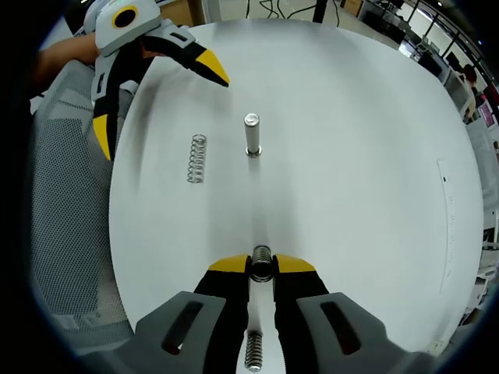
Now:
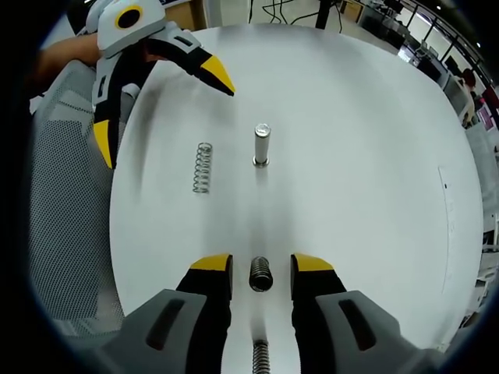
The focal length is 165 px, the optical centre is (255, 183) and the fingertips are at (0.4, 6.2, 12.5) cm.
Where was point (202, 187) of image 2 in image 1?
[196, 177]
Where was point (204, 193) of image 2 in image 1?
[199, 183]
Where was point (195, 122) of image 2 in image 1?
[191, 115]
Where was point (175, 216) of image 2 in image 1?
[171, 207]
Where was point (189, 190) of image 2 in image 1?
[183, 180]
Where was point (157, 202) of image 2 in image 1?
[154, 192]
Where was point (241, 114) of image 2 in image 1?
[236, 105]
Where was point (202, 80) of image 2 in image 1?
[197, 73]
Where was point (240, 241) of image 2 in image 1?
[236, 232]
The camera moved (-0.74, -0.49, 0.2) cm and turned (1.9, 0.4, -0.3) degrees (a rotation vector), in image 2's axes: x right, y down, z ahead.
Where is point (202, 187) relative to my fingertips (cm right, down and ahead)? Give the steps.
Match in image 1: (196, 177)
Lens distortion: small
Corrected for the turn = (196, 177) rotated by (-1.9, -0.4, 0.3) degrees = (195, 182)
Shift in x = 195 − 202 = -7 px, too small to triangulate
Depth by eye ≈ 16.3 cm
Right of the camera ≈ -5.5 cm
Down from the camera ≈ 0.4 cm
From the fingertips = (right, down, depth) − fingertips = (-5.5, 0.4, 16.3) − (0.4, 6.2, 12.5) = (-5.9, -5.8, 3.8) cm
Would the fingertips close on that exact spot? no
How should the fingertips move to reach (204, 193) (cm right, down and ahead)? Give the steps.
Match in image 1: (199, 183)
Lens distortion: small
Corrected for the turn = (199, 183) rotated by (-1.9, -0.4, 0.3) degrees = (198, 188)
Shift in x = 198 − 204 = -6 px, too small to triangulate
Depth by eye ≈ 16.1 cm
Right of the camera ≈ -5.2 cm
Down from the camera ≈ 1.0 cm
From the fingertips = (right, down, depth) − fingertips = (-5.2, 1.0, 16.1) − (0.4, 6.2, 12.5) = (-5.6, -5.2, 3.6) cm
Would the fingertips close on that exact spot? no
